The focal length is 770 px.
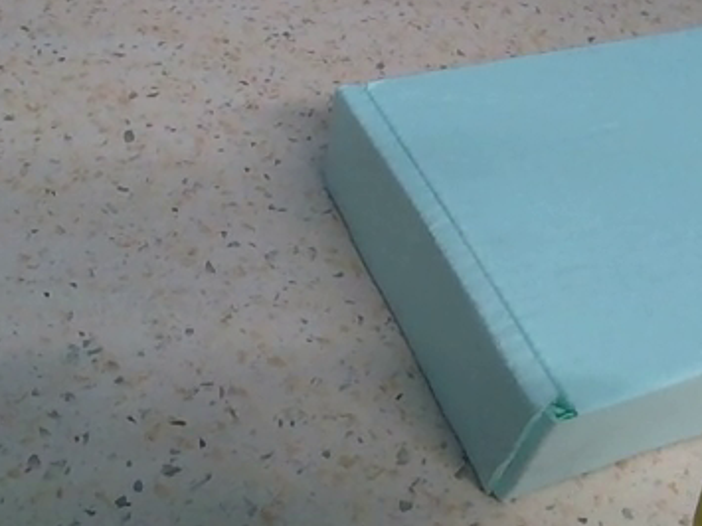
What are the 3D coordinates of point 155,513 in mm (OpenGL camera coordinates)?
(-42, -54, -168)

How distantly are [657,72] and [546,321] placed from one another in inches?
4.04

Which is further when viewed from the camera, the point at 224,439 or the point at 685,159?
the point at 685,159

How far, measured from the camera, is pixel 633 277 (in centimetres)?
17.4

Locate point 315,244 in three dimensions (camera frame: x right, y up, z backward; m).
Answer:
(-0.010, 0.006, -0.221)

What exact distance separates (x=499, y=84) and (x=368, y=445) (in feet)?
0.335

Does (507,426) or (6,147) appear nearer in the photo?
(507,426)

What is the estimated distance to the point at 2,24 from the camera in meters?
0.262

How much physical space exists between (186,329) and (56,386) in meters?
0.034

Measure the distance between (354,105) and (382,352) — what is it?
6.4 centimetres

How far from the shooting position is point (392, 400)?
19.4cm

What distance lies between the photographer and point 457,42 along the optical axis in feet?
0.962

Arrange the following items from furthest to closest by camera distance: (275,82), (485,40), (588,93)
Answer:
(485,40) > (275,82) > (588,93)

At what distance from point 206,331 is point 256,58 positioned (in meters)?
0.116

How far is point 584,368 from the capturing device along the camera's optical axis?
6.20 inches

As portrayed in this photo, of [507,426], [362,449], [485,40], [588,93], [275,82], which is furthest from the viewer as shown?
[485,40]

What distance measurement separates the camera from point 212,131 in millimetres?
243

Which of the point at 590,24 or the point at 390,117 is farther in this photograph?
the point at 590,24

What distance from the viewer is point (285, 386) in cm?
19.1

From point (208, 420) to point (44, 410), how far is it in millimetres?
38

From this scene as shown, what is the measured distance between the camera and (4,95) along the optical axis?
0.786 feet

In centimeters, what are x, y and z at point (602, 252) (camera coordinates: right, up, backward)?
(5.7, 0.3, -17.8)

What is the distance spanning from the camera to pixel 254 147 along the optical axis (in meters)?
0.242
